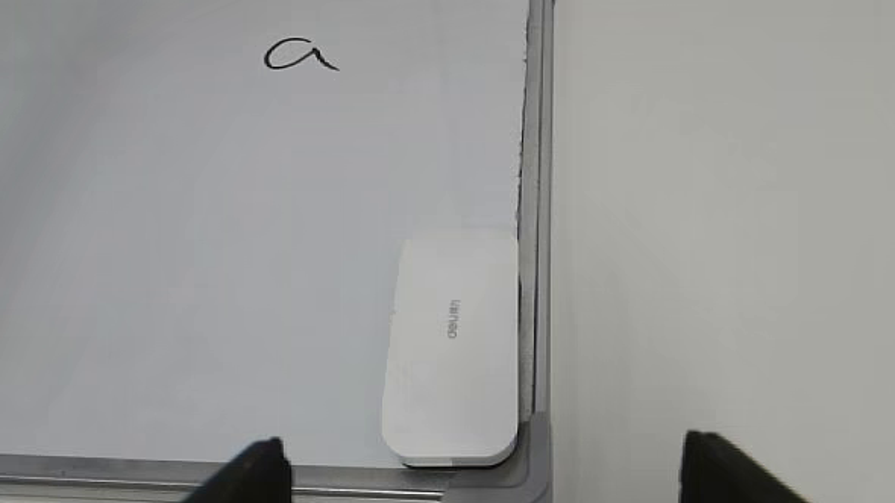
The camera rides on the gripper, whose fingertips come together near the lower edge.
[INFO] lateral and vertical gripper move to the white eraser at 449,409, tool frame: 1.1 centimeters to the left and 9.5 centimeters down
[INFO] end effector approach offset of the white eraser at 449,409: 18.7 centimeters
